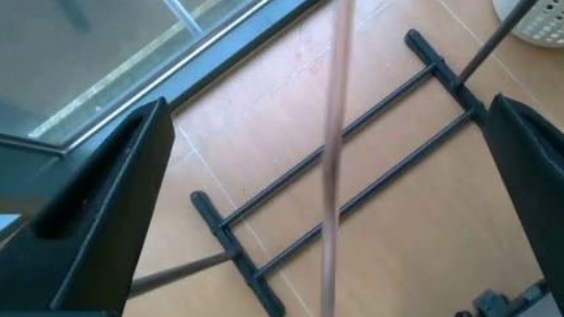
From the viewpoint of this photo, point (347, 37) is 117 cm away.
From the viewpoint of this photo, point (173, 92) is 118 cm away.
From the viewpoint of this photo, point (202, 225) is 118 cm away.
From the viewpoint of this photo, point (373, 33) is 117 cm away.
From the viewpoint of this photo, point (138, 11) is 94 cm away.
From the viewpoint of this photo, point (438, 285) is 106 cm away.
